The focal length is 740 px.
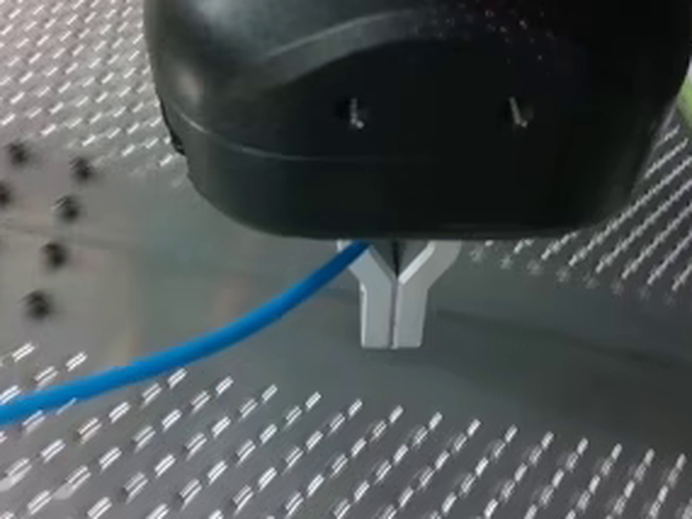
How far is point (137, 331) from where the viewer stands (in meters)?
0.314

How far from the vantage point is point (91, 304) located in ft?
1.035

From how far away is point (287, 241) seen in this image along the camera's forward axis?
389 mm

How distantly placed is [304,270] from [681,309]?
25.9 centimetres

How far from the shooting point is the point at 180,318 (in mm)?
327

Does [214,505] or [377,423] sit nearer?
[214,505]

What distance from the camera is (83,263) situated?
1.082 feet

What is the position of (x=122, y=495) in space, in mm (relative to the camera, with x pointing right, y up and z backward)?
(-80, -85, -261)

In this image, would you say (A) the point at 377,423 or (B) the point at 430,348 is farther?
(B) the point at 430,348

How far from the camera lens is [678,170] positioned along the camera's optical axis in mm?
625

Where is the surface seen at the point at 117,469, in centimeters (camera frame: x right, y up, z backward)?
(-8.4, -7.7, -26.8)

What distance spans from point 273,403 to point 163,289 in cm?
7.5

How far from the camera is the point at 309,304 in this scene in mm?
362

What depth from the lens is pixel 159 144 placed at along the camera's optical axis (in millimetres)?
407

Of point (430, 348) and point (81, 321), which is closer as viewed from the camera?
point (81, 321)

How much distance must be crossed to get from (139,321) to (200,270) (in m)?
0.045

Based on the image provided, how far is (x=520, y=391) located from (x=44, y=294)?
0.230m
